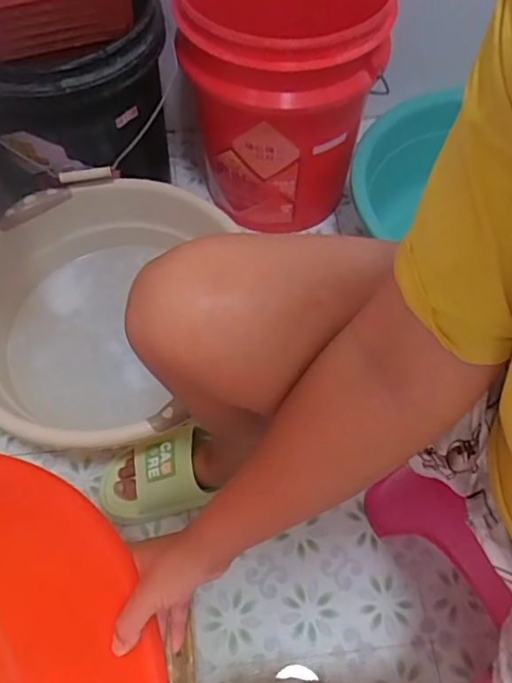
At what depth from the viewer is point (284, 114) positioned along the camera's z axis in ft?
2.569

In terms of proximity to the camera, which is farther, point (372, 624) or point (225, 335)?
point (372, 624)

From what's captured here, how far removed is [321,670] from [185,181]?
885 millimetres

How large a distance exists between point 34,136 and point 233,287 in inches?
23.00

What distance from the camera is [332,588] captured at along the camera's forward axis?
2.391 feet

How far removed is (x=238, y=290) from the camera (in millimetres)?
365

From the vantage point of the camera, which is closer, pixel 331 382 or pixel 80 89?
pixel 331 382

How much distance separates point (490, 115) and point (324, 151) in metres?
0.657

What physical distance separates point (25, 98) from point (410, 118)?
61.4cm

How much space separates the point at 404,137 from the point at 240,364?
2.420 feet

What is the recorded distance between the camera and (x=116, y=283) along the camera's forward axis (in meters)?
0.916

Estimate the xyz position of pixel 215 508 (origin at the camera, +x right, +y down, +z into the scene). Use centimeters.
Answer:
(-3.1, 12.8, 41.9)

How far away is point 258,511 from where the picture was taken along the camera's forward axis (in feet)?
1.311

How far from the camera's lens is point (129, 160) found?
844 millimetres

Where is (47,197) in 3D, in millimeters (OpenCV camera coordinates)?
(-318, -219, 840)

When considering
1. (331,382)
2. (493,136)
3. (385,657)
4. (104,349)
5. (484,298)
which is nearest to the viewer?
(493,136)

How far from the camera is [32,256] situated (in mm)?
874

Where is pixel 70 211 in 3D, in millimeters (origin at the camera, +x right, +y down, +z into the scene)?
(-290, -204, 860)

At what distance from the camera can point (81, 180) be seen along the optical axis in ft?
2.765

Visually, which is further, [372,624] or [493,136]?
[372,624]

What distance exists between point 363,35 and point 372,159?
0.248 m

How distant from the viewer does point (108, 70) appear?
2.357 feet

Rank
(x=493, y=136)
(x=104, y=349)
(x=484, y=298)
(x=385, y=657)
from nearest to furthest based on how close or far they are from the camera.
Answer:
(x=493, y=136)
(x=484, y=298)
(x=385, y=657)
(x=104, y=349)
